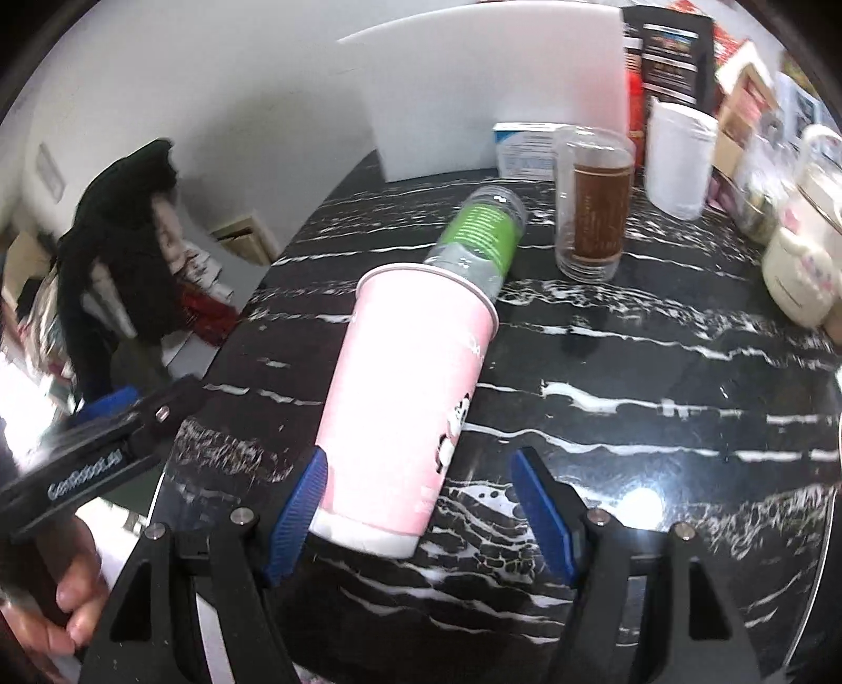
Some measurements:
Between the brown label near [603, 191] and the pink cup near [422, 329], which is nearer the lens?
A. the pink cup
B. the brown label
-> A
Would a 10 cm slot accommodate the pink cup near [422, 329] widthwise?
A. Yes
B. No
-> A
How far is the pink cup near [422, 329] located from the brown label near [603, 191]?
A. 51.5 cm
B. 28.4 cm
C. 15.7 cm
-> C
